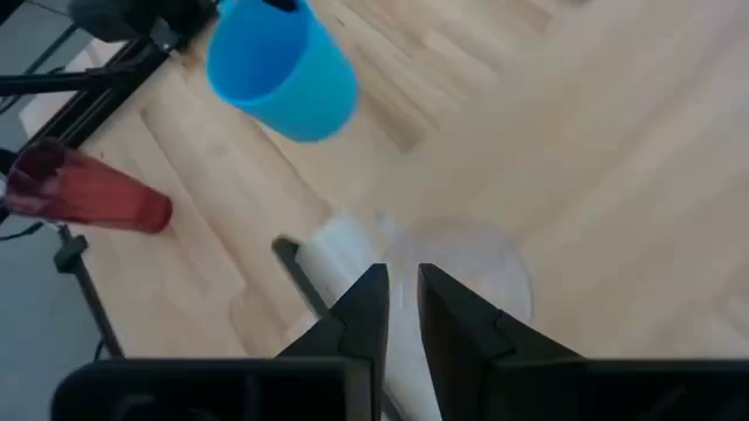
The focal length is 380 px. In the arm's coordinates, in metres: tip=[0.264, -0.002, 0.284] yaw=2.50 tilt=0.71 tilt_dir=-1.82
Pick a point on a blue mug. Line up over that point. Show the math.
Blue mug: at (269, 39)
Going straight down, the gripper lands at: (461, 305)
Offset right in the image ≈ -0.119 m
Offset up in the image ≈ 0.187 m
Image right, in the arm's axes = (cos(yaw), sin(yaw)) = (cos(2.50), sin(2.50)) = (-0.801, 0.598)
Image up, in the arm's axes = (-sin(yaw), cos(yaw)) = (-0.598, -0.801)
Move = offset right · image right + offset up · image up = -0.119 · (-0.801, 0.598) + 0.187 · (-0.598, -0.801) = (-0.017, -0.221) m
Target = tip + move = (0.264, -0.002) + (-0.017, -0.221) = (0.247, -0.223) m
Length of the move = √((-0.017)² + (-0.221)²) = 0.222 m
Lined up already (within 0.02 m)? 0.222 ≥ 0.02, so no
